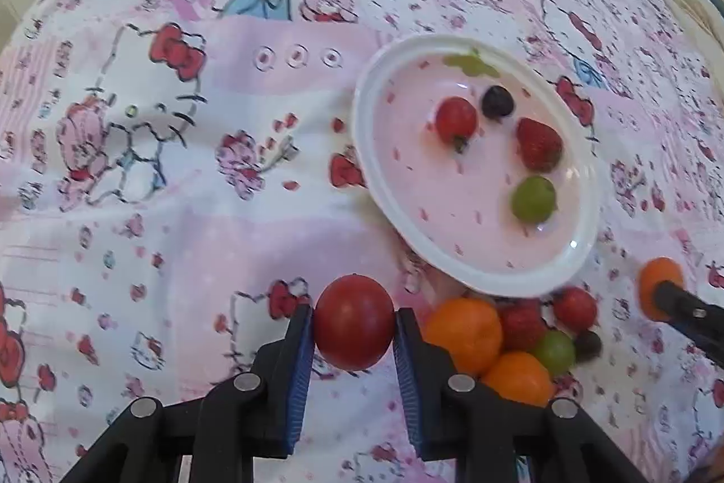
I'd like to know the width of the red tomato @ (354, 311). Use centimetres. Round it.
3 cm.
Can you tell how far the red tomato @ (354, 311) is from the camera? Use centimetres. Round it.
11 cm.
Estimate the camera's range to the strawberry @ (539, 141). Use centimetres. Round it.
22 cm.
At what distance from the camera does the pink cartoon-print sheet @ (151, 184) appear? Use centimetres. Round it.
17 cm.
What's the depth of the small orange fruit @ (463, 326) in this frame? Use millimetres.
167 mm.
